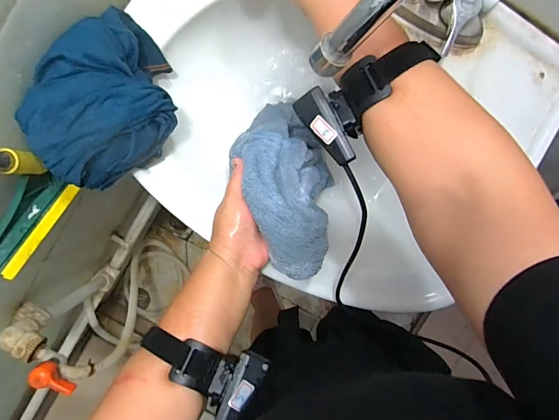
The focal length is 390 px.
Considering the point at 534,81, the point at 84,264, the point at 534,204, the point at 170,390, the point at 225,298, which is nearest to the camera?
the point at 534,204

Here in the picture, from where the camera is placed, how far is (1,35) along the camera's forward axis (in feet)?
0.99

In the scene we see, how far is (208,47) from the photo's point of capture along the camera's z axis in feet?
1.49

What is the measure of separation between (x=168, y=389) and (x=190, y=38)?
36.0 centimetres

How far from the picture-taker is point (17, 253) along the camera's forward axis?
40.3cm

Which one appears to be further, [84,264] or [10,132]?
[84,264]

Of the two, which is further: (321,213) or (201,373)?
(321,213)

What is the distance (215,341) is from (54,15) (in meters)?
0.32

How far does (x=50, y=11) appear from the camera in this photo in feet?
1.10

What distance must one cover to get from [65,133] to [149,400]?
24.0cm

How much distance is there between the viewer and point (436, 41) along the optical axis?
0.41m

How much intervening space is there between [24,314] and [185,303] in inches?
16.40

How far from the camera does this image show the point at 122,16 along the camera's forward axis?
0.38 metres

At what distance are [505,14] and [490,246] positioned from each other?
1.044 ft

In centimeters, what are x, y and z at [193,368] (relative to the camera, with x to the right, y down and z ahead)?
(-7.2, 13.2, 32.2)

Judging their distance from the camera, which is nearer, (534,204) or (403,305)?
(534,204)

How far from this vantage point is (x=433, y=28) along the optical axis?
0.41 meters

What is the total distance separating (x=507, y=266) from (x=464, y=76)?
30.0 centimetres

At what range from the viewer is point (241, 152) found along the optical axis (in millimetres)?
410

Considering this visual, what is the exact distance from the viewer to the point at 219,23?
1.455 ft

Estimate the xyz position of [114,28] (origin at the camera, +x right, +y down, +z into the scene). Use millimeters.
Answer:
(-153, -167, 357)

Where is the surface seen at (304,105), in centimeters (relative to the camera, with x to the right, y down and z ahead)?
(2.2, -8.9, 33.1)

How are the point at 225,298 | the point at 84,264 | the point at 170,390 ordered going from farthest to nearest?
the point at 84,264 > the point at 225,298 > the point at 170,390
